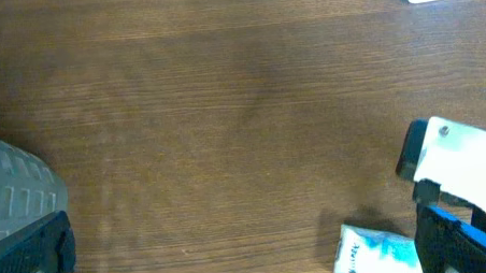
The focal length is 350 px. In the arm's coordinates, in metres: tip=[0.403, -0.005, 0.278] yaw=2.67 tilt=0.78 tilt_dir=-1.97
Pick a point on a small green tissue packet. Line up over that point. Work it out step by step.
Small green tissue packet: at (376, 263)
Where the gripper would land: (266, 222)
Error right in the picture ~ 0.104 m
Error up in the picture ~ -0.037 m
Picture right, in the arm's axes = (cos(yaw), sin(yaw)) = (cos(2.67), sin(2.67)) = (-0.891, 0.454)
Picture up, in the arm's axes = (-sin(yaw), cos(yaw)) = (-0.454, -0.891)
Move = error right * picture right + error up * picture up = 0.104 * (-0.891, 0.454) + (-0.037) * (-0.454, -0.891) = (-0.076, 0.080) m
Goal = tip + move = (0.403, -0.005) + (-0.076, 0.080) = (0.327, 0.075) m
Length of the move = sqrt((-0.076)**2 + 0.080**2) = 0.110 m
Lined up before the move (within 0.02 m)? 0.110 >= 0.02, so no
